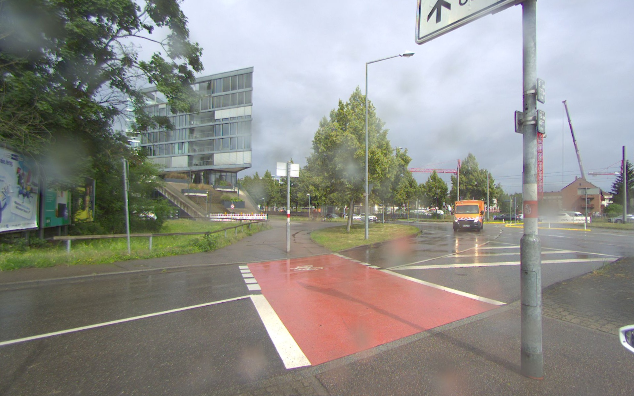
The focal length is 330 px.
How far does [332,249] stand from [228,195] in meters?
43.5

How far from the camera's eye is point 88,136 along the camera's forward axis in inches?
540

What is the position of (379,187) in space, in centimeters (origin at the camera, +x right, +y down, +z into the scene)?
(652, -130, 3510)

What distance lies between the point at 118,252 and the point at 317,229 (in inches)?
634

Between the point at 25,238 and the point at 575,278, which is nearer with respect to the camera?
the point at 575,278

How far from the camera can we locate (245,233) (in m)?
19.9

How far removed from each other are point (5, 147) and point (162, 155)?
69246 mm

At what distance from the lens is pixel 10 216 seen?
10.5m

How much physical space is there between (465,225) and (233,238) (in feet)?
62.0

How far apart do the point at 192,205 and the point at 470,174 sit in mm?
58912

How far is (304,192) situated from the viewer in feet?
219

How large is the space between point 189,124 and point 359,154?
58489mm

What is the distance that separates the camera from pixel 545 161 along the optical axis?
2.85 m

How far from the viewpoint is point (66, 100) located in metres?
12.4

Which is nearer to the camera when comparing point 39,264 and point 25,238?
point 39,264

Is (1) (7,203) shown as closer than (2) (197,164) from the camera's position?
Yes

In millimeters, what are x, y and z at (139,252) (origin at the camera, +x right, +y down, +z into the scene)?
(-5572, 1550, 10072)

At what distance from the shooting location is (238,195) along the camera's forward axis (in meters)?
56.0

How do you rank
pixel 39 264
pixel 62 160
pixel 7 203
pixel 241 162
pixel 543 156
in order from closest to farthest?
pixel 543 156 < pixel 39 264 < pixel 7 203 < pixel 62 160 < pixel 241 162

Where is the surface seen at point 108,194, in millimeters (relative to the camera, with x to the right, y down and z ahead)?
(-14322, -389, 22102)

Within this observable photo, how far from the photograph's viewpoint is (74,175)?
1181 cm

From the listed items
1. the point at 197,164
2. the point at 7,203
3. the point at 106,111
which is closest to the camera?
the point at 7,203

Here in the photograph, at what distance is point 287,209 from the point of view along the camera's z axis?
506 inches
